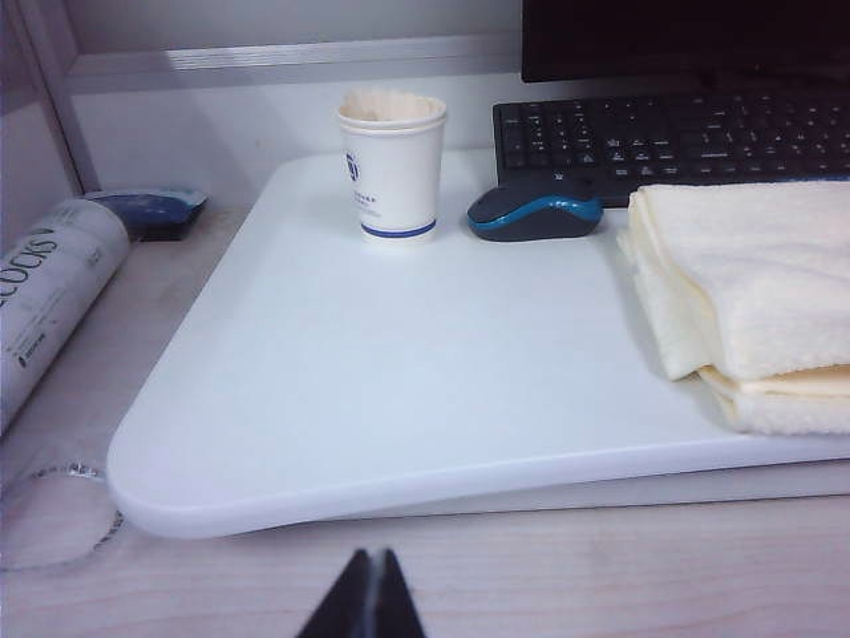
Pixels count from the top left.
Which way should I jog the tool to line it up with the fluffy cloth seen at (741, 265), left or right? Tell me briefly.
Right.

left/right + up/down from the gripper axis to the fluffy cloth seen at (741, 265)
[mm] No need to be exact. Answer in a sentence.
Go 169 millimetres to the right and 51 millimetres down.

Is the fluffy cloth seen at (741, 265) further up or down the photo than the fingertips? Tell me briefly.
The fluffy cloth seen at (741, 265) is further up in the photo.

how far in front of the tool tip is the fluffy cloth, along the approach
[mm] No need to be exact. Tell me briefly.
233 millimetres more.

